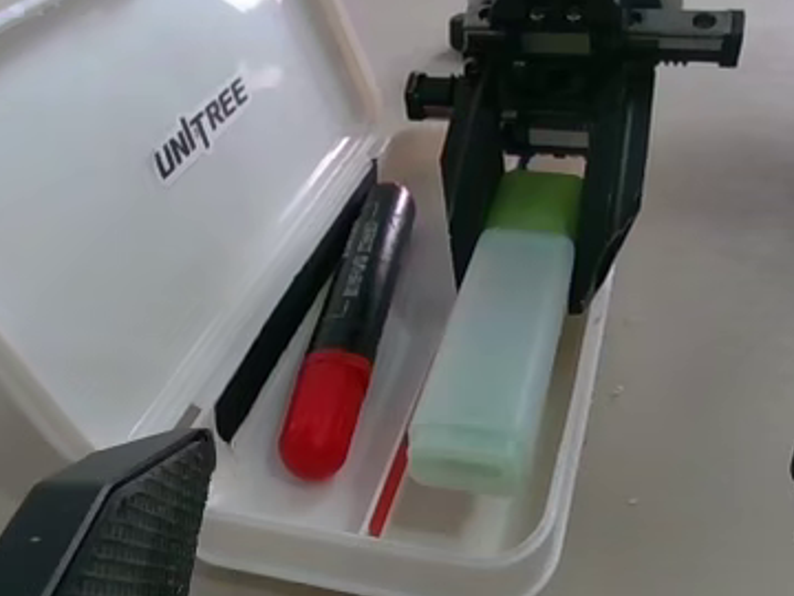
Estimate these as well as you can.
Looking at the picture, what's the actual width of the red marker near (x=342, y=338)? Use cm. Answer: 1.7
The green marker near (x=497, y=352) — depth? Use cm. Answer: 20.4
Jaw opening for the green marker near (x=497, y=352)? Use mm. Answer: 27
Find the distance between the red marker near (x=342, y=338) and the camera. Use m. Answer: 0.232
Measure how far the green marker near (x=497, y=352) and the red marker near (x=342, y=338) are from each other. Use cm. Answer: 4.8
